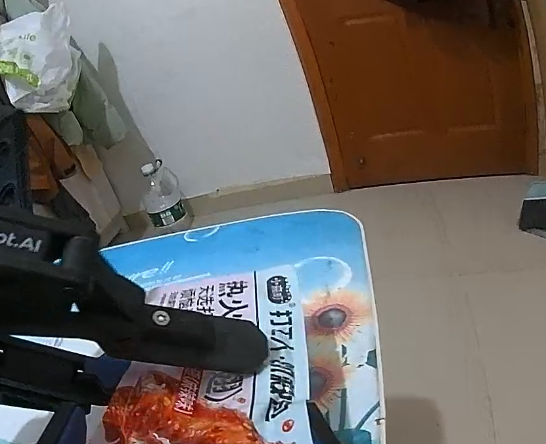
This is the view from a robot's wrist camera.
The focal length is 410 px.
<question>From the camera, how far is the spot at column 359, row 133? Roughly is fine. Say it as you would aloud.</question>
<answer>one hundred fifty-three centimetres</answer>
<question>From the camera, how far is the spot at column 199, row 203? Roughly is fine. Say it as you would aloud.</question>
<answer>one hundred seventy-seven centimetres</answer>
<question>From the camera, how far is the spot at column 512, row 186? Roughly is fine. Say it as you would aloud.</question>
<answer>one hundred thirty-nine centimetres</answer>
